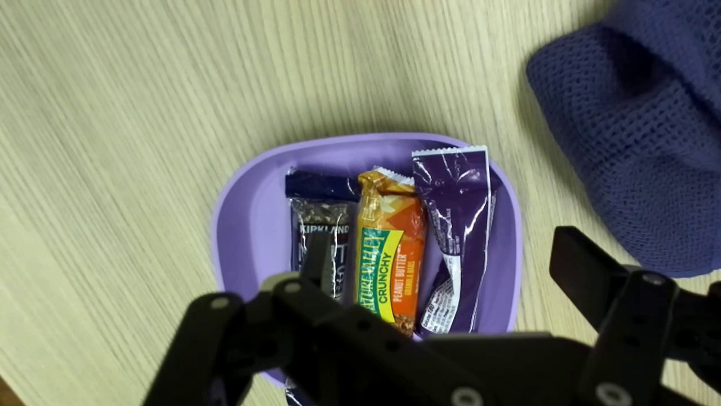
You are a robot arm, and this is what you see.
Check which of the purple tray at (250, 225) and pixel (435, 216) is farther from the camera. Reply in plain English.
the purple tray at (250, 225)
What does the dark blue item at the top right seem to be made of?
Woven or knitted fabric
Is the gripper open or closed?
Open
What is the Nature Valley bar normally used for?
It is normally eaten as a snack.
